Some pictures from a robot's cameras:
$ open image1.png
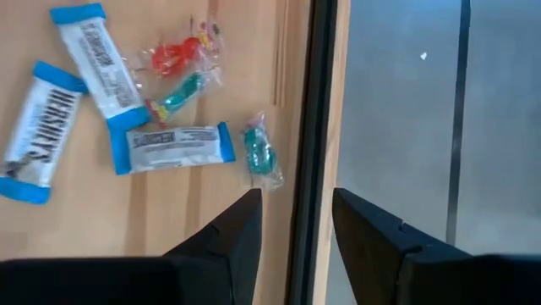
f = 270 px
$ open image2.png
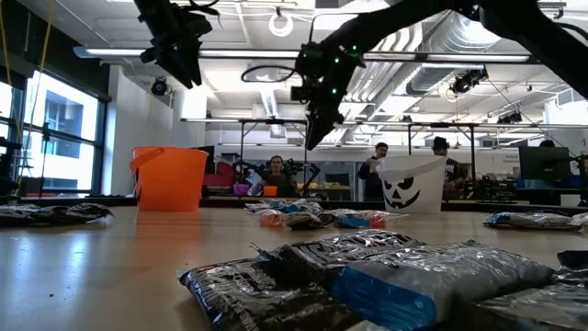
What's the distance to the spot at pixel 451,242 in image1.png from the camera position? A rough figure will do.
It's about 1.52 m away.
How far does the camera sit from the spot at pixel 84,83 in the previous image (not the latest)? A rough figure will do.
It's about 0.20 m away.
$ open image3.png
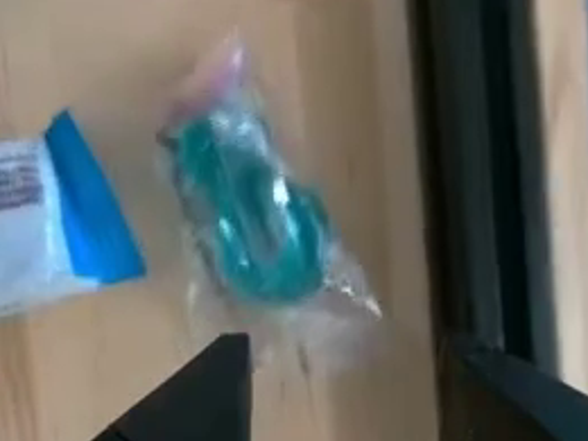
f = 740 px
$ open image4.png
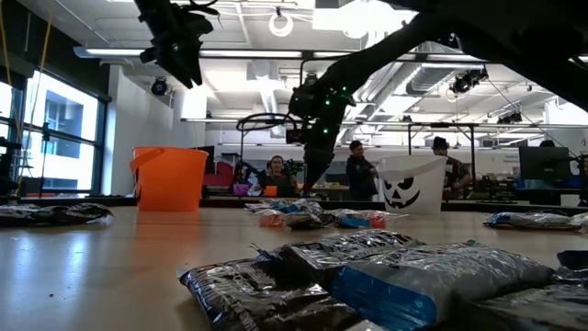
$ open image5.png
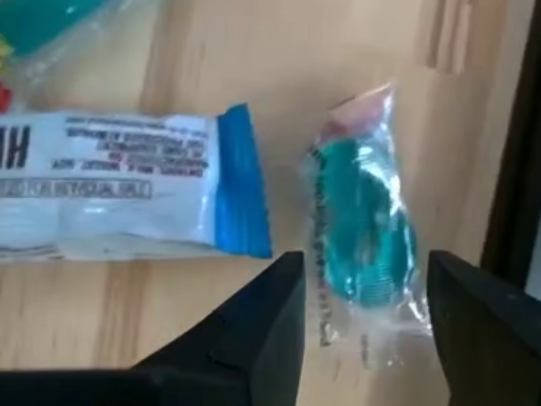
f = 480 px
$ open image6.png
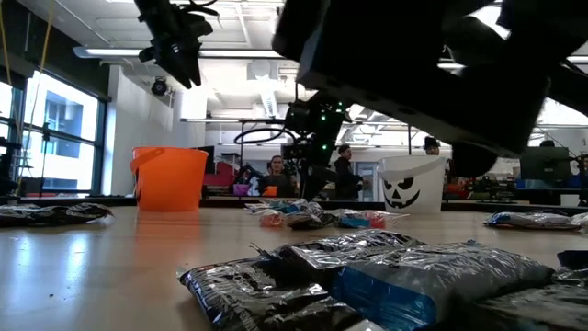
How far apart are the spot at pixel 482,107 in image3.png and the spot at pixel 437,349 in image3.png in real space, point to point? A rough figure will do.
Approximately 0.05 m.
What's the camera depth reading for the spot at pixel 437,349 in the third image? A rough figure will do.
The depth is 0.17 m.
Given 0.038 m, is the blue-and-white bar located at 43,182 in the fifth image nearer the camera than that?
no
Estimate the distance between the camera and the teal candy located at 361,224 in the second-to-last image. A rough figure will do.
Estimated at 0.11 m.
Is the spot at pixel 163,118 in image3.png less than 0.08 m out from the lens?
no
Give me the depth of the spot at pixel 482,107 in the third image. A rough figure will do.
Approximately 0.16 m.
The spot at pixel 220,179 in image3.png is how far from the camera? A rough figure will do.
Somewhere near 0.15 m.
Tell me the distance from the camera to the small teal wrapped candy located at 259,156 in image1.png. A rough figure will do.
Estimated at 0.24 m.
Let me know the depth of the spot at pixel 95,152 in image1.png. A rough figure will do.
I'd say 0.21 m.
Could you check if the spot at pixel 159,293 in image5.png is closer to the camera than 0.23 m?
yes
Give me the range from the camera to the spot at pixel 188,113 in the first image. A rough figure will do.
About 0.23 m from the camera.
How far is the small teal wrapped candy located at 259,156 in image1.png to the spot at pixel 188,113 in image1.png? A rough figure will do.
About 0.07 m.
